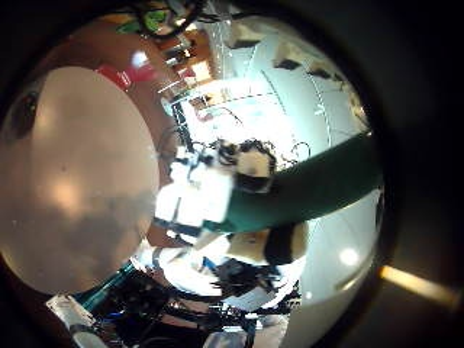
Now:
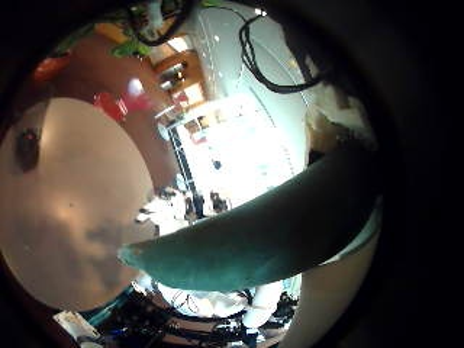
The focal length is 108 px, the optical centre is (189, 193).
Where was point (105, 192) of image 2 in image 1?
[103, 157]
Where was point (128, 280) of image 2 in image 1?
[126, 256]
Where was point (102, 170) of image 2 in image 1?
[101, 134]
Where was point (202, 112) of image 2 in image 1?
[208, 89]
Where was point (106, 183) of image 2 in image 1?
[105, 148]
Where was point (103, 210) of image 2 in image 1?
[101, 177]
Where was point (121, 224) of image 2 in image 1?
[120, 193]
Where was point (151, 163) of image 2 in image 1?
[153, 138]
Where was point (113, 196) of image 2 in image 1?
[113, 162]
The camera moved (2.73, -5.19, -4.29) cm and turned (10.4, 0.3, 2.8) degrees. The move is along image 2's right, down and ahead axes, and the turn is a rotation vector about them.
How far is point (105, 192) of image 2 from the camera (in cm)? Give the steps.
In image 1: (103, 157)
Lens distortion: too large to triangulate
Depth ≈ 38.5 cm
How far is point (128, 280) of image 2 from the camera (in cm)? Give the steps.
In image 1: (126, 256)
Lens distortion: too large to triangulate
Depth ≈ 33.6 cm
